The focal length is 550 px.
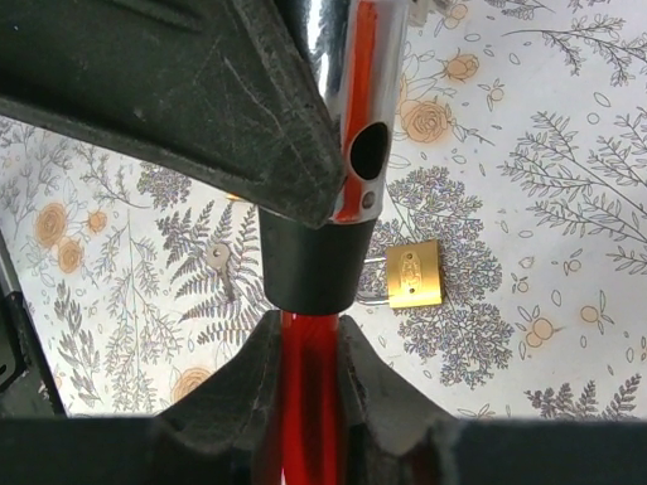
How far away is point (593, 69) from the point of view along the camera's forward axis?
30.7 cm

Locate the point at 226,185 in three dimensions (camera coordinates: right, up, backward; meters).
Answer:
(-0.017, 0.010, -0.095)

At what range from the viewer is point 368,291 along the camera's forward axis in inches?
13.18

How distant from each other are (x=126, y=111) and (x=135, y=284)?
1.124 ft

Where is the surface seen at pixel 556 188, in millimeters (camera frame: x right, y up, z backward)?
(128, 30, -302)

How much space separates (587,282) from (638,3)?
0.519 feet

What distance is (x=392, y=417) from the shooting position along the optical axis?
0.077 metres

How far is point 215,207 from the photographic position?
0.397 meters

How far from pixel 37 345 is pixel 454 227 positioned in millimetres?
354

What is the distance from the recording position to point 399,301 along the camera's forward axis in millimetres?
315

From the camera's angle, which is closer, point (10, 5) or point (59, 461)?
point (59, 461)

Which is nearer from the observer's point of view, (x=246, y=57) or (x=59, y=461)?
(x=59, y=461)

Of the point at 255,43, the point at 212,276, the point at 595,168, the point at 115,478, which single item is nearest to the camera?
the point at 115,478

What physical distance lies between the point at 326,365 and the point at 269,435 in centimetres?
4.0

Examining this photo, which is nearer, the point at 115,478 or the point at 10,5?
the point at 115,478

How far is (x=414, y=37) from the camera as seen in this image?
35.7cm

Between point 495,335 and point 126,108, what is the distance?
0.254 metres

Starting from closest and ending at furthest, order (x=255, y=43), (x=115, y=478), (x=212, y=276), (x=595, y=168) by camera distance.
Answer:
(x=115, y=478)
(x=255, y=43)
(x=595, y=168)
(x=212, y=276)

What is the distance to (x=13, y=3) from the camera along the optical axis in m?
0.091

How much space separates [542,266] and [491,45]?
13.8cm

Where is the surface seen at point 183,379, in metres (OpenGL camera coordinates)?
(-0.099, -0.097, -0.379)

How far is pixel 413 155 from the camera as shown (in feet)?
1.120

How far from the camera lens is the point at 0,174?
511mm
